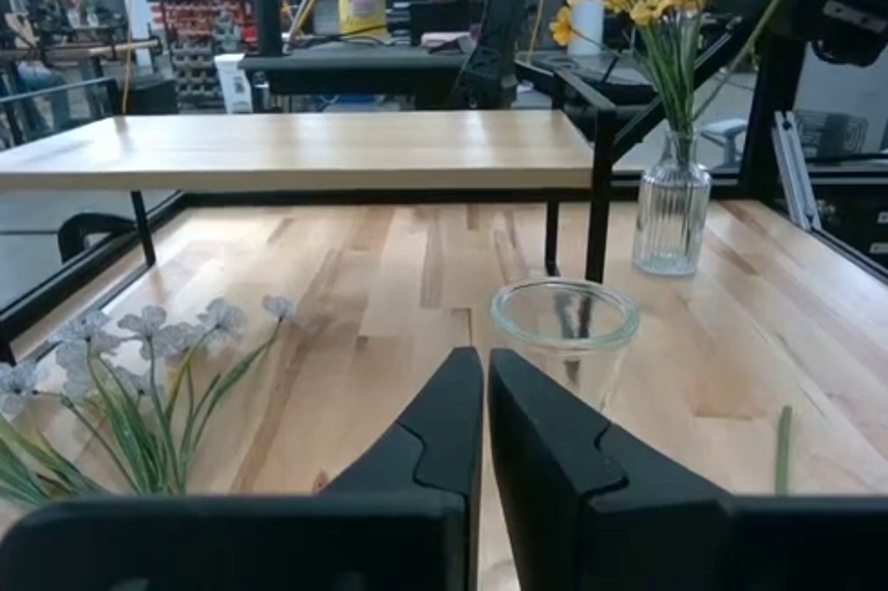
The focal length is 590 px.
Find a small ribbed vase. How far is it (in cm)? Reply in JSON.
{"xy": [671, 212], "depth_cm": 52.1}
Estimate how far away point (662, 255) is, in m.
0.532
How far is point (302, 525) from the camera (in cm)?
3.5
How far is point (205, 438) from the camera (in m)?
0.379
